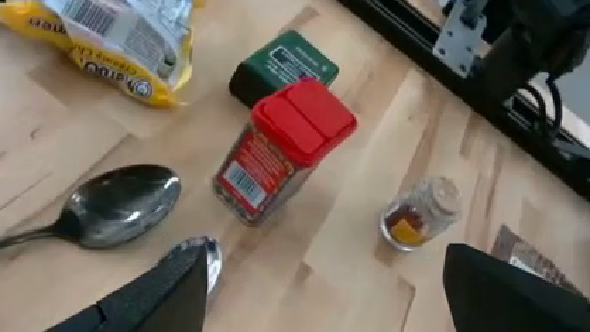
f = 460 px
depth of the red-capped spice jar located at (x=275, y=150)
10.3 in.

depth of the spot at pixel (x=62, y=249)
9.6 in.

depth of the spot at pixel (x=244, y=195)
11.7 in.

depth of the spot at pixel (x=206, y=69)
14.7 in.

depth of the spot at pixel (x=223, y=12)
16.8 in.

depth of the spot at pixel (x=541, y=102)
22.3 in.

